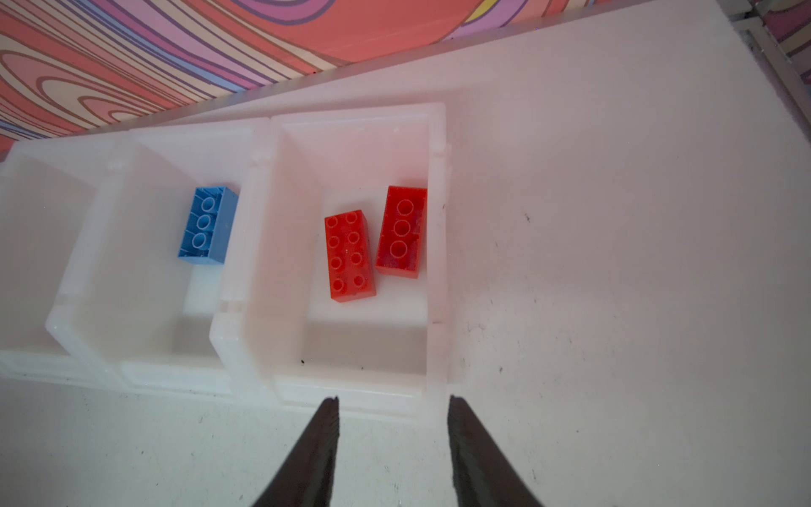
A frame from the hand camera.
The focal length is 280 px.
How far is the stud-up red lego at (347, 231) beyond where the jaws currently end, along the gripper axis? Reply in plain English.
The approach-axis offset between the TCP and the stud-up red lego at (347, 231) is 5.7 inches.
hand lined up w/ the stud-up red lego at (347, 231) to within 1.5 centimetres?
nope
